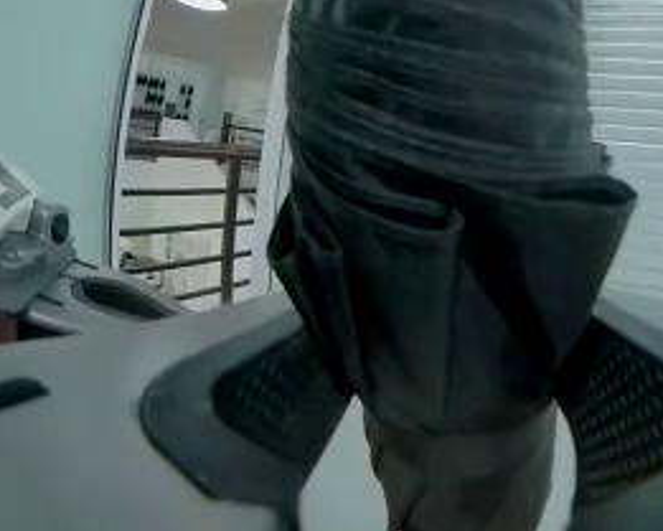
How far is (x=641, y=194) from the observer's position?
35.2cm

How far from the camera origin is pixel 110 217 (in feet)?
4.766

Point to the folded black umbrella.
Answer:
[440,222]

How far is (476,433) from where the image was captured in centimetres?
9.9

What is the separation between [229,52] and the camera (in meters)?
3.476

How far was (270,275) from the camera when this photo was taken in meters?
0.773

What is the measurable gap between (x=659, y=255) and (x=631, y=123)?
0.539 ft

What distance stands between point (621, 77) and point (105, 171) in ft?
5.178

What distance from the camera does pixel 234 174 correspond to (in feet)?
7.405

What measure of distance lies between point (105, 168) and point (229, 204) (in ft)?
3.156

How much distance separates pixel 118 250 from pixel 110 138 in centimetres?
41.6

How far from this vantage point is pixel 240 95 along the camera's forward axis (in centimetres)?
347.8

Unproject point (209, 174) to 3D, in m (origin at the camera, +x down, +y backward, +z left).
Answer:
(-0.510, -2.359, 0.750)

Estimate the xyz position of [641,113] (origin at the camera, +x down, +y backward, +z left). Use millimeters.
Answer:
(-151, -326, -355)

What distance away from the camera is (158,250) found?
2.320 meters
